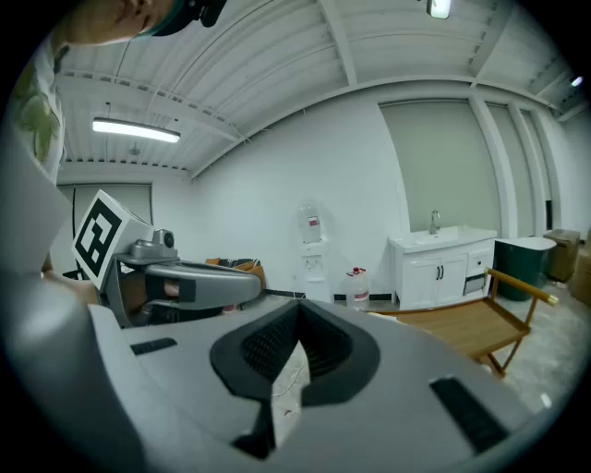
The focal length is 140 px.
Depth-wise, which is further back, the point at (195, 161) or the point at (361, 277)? The point at (195, 161).
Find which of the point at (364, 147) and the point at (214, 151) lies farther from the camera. The point at (214, 151).
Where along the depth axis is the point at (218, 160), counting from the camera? 2.64 meters.
